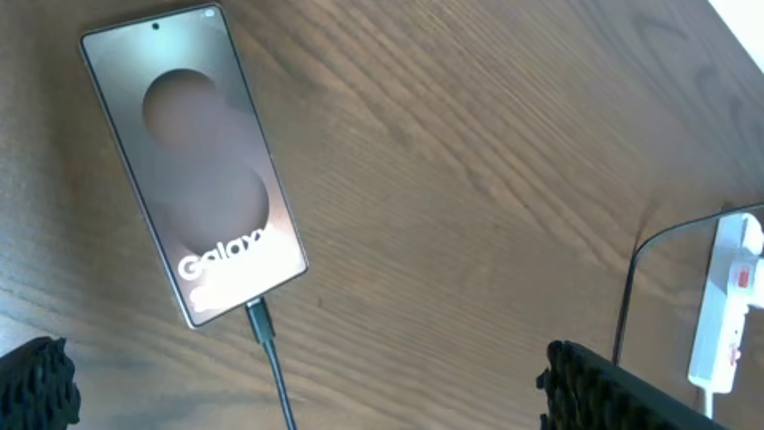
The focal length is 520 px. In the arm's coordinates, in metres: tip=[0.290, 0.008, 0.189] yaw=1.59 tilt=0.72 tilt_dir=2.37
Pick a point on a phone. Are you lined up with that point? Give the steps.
Phone: at (163, 59)
Where the gripper would land if lowered straight down: (113, 257)
Gap right in the image: about 0.020 m
Gap up in the image: about 0.102 m
Image right, in the arm's axes = (cos(yaw), sin(yaw)) = (cos(1.59), sin(1.59)) = (-0.019, 1.000)
Image up, in the arm's axes = (-sin(yaw), cos(yaw)) = (-1.000, -0.019)
Move = gap right * image right + gap up * image up = 0.020 * (-0.019, 1.000) + 0.102 * (-1.000, -0.019) = (-0.102, 0.018) m
Target = tip + move = (0.290, 0.008) + (-0.102, 0.018) = (0.188, 0.026) m
Distance to move = sqrt((-0.102)^2 + 0.018^2) = 0.104 m
Lined up (within 0.02 m)? 0.104 >= 0.02, so no
